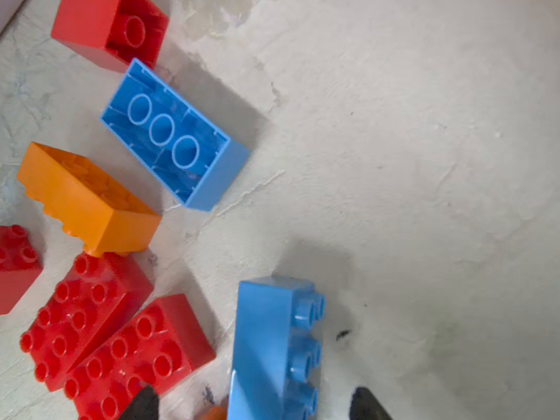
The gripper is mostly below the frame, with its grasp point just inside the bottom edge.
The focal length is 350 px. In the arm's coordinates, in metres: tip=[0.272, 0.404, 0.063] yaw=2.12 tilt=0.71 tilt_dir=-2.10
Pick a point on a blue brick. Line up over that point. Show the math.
Blue brick: pixel (268, 393)
Going straight down, the gripper lands at: (284, 387)
Gap right in the image ≈ -0.006 m
Gap up in the image ≈ -0.002 m
Image right, in the arm's axes = (cos(yaw), sin(yaw)) = (cos(2.12), sin(2.12)) = (-0.522, 0.853)
Image up, in the arm's axes = (-sin(yaw), cos(yaw)) = (-0.853, -0.522)
Move = gap right × image right + gap up × image up = -0.006 × (-0.522, 0.853) + (-0.002) × (-0.853, -0.522) = (0.005, -0.004) m
Goal = tip + move = (0.272, 0.404) + (0.005, -0.004) = (0.277, 0.400) m
Distance to move = √(0.005² + (-0.004)²) = 0.006 m
Lined up before moving (within 0.02 m)? 0.006 < 0.02, so yes
